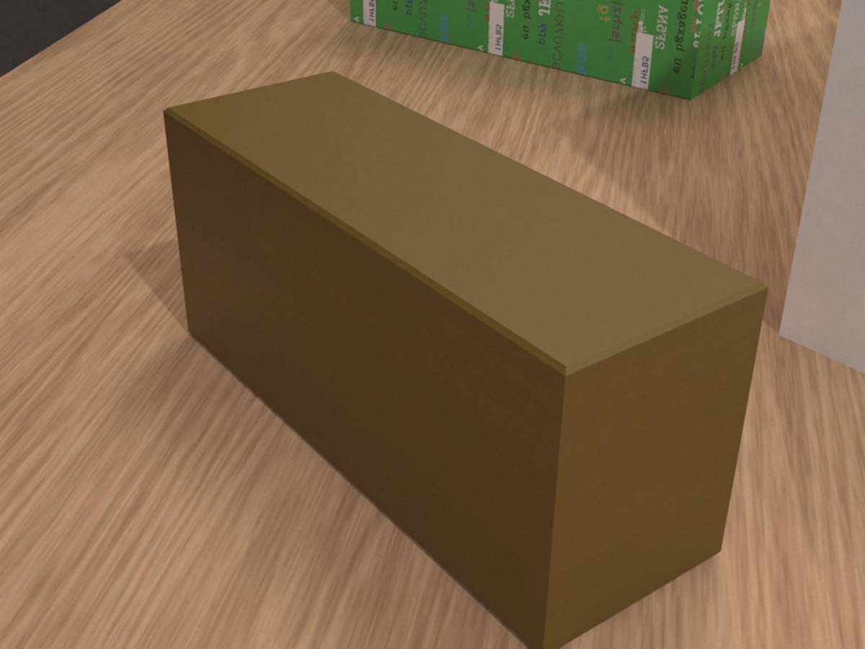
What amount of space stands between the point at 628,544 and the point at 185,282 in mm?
136

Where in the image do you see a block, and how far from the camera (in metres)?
(469, 343), 0.192 metres

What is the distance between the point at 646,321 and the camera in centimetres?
18.6

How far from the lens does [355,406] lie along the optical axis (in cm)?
23.4

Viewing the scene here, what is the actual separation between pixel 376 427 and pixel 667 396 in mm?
62

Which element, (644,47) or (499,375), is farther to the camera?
(644,47)

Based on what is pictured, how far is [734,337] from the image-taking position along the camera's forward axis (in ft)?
0.649

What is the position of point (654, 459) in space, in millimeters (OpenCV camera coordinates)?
(38, 23, 199)

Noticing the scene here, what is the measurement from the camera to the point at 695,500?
213 millimetres

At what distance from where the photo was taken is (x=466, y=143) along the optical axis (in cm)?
24.9

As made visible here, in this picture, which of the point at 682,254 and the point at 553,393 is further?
the point at 682,254

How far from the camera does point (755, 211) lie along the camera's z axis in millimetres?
365

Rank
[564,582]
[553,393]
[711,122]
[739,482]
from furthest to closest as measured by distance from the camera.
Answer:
[711,122] → [739,482] → [564,582] → [553,393]

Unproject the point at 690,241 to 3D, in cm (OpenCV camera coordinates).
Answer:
(7.7, -2.5, 34.7)

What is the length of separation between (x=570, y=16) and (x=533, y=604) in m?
0.318

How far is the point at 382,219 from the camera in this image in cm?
21.7

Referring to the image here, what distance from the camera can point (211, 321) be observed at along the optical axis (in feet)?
0.927

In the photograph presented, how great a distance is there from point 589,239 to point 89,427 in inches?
4.90
